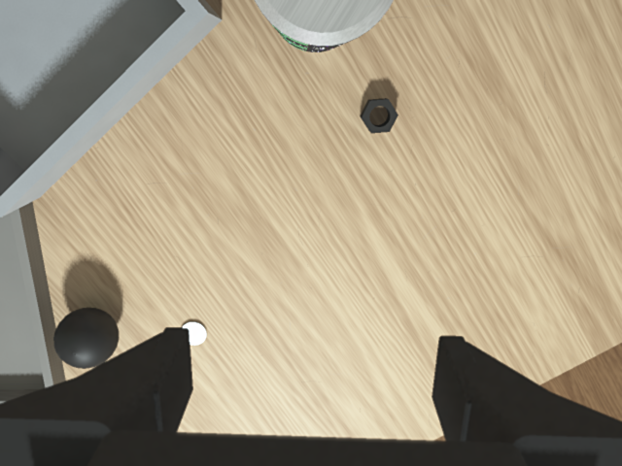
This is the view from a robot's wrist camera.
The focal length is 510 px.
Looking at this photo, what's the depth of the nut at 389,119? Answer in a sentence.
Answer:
The photo places the nut at 389,119 at a depth of 30.5 cm.
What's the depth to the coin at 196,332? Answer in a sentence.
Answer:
Relative to the camera, the coin at 196,332 sits at a depth of 35.7 cm.
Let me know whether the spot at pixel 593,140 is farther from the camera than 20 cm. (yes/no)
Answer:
yes
